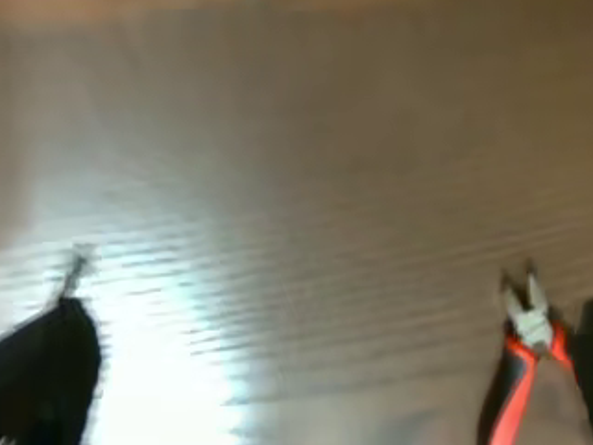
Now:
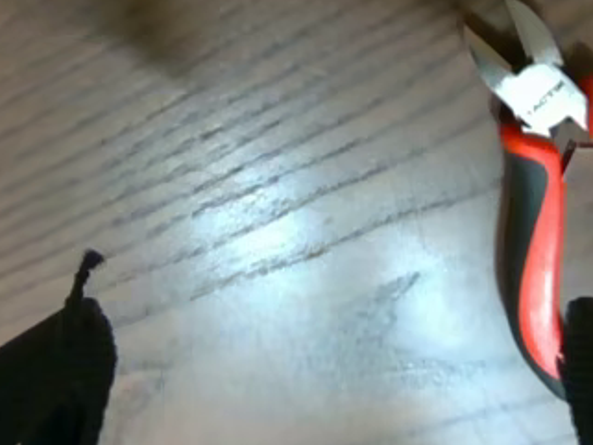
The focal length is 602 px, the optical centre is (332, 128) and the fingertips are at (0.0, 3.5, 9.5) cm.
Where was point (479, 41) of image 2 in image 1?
[510, 290]
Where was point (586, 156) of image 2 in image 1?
[543, 362]
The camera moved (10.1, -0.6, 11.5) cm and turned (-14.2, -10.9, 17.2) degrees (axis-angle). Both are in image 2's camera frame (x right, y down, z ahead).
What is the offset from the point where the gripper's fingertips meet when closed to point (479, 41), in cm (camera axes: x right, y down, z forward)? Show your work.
Same point in image 1: (510, 290)
Lens distortion: small
Without the rotation = (510, 290) rotated by (14.2, 10.9, -17.2) degrees = (657, 65)
Shift in x = 657 - 479 = 178 px
Pixels from centre = 657 - 332 = 325 px
Depth = (focal length * move right - pixels from centre * move ahead) / shift = (602 * 10.1 - 325 * 11.5) / 178 = (6080.2 - 3737.5) / 178 = 2342.7 / 178 = 13.2 cm
Right of the camera = (x - centre x) * depth / focal length = (479 - 332) * 13.2 / 602 = 3.2 cm
Down from the camera = (y - centre y) * depth / focal length = (41 - 128) * 13.2 / 602 = -1.9 cm
Offset = (right, down, depth) - fingertips = (3.2, -1.9, 13.2) - (0.0, 3.5, 9.5) = (3.2, -5.4, 3.7) cm
Between the fingers? no
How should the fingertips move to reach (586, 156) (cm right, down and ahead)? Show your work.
Same point in image 1: (543, 362)
Lens distortion: small
Without the rotation = (543, 362) rotated by (14.2, 10.9, -17.2) degrees = (709, 127)
Shift in x = 709 - 586 = 123 px
Pixels from centre = 709 - 332 = 377 px
Depth = (focal length * move right - pixels from centre * move ahead) / shift = (602 * 10.1 - 377 * 11.5) / 123 = (6080.2 - 4335.5) / 123 = 1744.7 / 123 = 14.2 cm
Right of the camera = (x - centre x) * depth / focal length = (586 - 332) * 14.2 / 602 = 6.0 cm
Down from the camera = (y - centre y) * depth / focal length = (156 - 128) * 14.2 / 602 = 0.7 cm
Offset = (right, down, depth) - fingertips = (6.0, 0.7, 14.2) - (0.0, 3.5, 9.5) = (6.0, -2.8, 4.7) cm
Between the fingers? no
